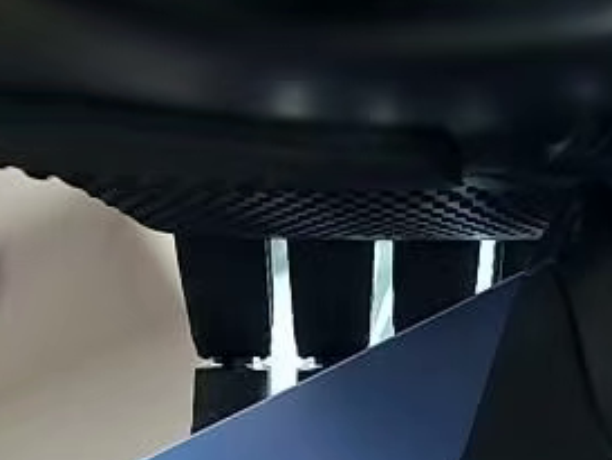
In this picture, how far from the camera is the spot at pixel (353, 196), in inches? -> 3.4
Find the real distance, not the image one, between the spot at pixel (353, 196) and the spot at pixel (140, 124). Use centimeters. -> 2.9
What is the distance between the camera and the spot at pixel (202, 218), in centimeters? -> 9.7
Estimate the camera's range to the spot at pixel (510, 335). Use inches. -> 2.9
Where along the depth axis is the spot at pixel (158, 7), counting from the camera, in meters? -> 0.059
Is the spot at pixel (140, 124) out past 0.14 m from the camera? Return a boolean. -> false
